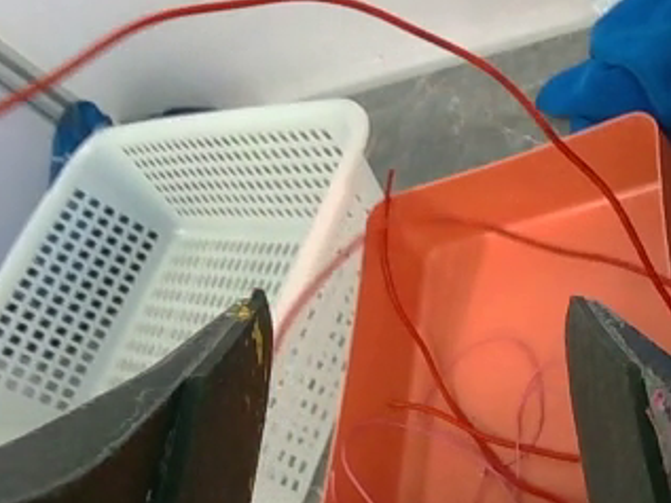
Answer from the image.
Depth ordering question: point (663, 489) in front of point (68, 263) relative to the camera?
Answer: Yes
Need depth of point (206, 301) from the camera. Answer in centimetres. Reply in plain English.
Answer: About 66.1cm from the camera.
If I'm looking through this camera, how far away is point (172, 261) (centimetres)? Reply in plain English.
Answer: It's about 72.2cm away.
Point (242, 396) vs point (250, 3): is the first one farther from the camera?
Answer: No
